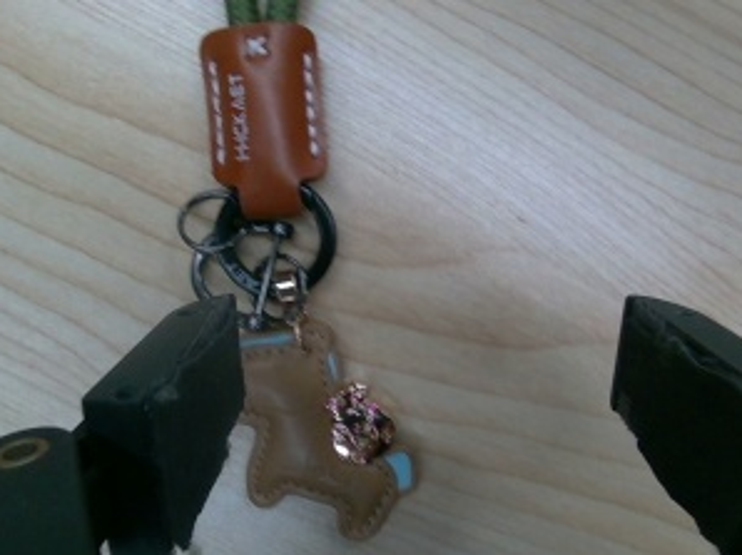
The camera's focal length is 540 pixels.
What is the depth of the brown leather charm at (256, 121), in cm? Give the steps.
Real size ≈ 2.3 cm
Opposite edges: (211, 126), (320, 116)
Size in the image = √((320 − 211)² + (126 − 116)²) = 109 px
Distance = focal length × real size / size in the image = 540 × 2.3 / 109 = 11.4 cm
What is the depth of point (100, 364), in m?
0.130
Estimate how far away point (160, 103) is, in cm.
12.4
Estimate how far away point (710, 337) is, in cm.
7.9
